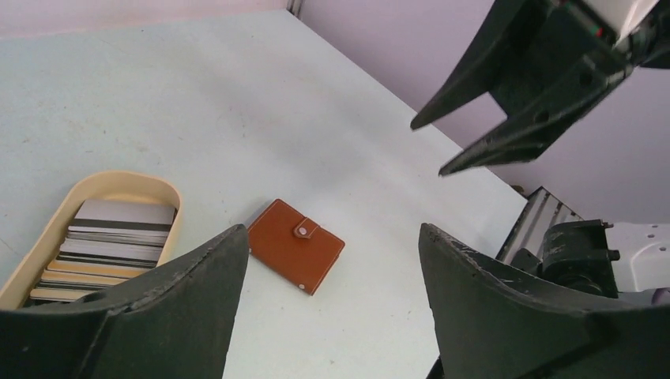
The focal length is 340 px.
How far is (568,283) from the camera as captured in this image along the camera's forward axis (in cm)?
37.9

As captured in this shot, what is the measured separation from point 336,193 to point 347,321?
0.613 feet

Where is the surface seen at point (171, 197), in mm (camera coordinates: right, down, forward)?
(-183, 8, 373)

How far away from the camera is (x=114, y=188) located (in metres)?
0.36

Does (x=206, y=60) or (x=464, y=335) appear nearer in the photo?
(x=464, y=335)

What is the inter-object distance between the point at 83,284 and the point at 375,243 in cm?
32.5

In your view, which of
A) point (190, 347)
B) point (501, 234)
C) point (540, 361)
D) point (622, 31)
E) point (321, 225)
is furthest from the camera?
point (501, 234)

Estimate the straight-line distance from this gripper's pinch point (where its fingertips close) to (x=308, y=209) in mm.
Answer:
317

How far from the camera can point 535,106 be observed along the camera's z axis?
0.731ft

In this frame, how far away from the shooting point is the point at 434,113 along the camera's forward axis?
28.2 centimetres

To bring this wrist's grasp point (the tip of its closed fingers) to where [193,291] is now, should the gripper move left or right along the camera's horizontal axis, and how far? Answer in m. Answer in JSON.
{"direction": "left", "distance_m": 0.037}

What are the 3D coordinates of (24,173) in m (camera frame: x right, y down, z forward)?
(-0.339, -0.019, 0.365)

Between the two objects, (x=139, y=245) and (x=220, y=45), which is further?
(x=220, y=45)

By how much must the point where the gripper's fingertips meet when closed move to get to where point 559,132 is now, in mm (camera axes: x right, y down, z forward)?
(157, -59, 85)

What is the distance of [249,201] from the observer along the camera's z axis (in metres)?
0.44

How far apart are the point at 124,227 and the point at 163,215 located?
3.9 centimetres

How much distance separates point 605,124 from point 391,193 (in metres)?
0.41

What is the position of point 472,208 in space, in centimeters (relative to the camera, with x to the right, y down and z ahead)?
(23.5, 3.1, 58.4)

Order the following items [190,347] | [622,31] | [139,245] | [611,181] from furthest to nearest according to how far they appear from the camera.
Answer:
[611,181] > [139,245] > [622,31] > [190,347]

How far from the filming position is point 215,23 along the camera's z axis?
2.223ft

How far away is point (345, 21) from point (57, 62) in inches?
22.61

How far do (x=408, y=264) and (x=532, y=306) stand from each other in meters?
0.41

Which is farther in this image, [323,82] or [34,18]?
[323,82]

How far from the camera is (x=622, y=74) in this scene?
7.57 inches

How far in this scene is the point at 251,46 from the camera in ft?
2.20

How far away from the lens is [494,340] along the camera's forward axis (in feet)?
0.26

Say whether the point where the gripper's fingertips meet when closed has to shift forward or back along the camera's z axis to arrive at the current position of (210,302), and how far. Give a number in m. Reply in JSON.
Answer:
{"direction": "back", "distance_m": 0.045}
